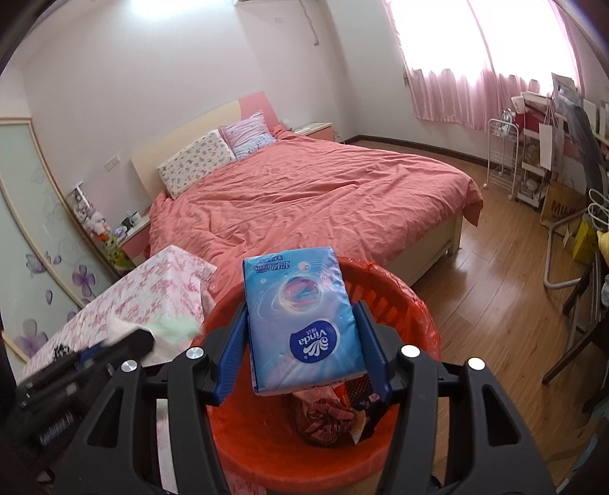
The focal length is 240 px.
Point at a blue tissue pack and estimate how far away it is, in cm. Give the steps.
Location: (303, 332)
Opposite edges: (249, 328), (351, 310)
Span in the image = √((351 - 249)² + (328 - 310)²) = 104 px
Actual span ≈ 4.7 cm
Distance from the camera = focal length · actual span / span in the image = 240 · 4.7 / 104 = 10.8 cm
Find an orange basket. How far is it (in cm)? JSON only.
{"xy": [259, 442], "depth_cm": 20.9}
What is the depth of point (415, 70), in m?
1.524
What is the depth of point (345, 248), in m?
0.655
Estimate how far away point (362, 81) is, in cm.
215.8
